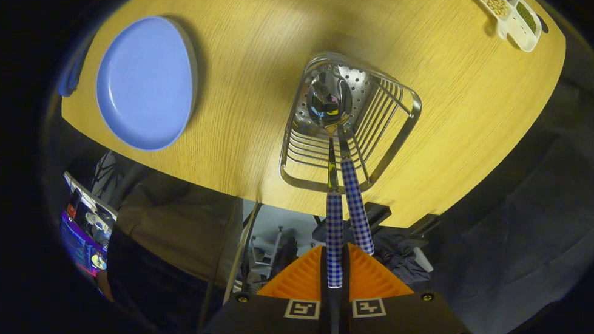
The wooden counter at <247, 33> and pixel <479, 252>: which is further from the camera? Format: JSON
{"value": "pixel <479, 252>"}
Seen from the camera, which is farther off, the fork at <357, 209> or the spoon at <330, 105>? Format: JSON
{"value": "spoon"}
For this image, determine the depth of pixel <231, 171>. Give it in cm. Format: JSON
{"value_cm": 29.0}
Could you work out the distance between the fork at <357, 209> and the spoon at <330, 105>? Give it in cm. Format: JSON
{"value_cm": 11.9}
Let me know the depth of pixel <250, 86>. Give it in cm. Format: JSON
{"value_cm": 19.8}
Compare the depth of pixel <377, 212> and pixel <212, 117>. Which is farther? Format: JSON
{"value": "pixel <377, 212>"}
